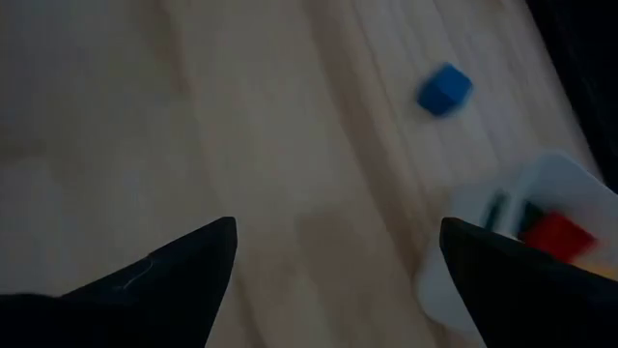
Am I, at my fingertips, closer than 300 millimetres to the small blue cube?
yes
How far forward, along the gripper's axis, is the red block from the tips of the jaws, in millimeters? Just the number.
111
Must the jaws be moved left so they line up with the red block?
no
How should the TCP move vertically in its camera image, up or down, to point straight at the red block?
down
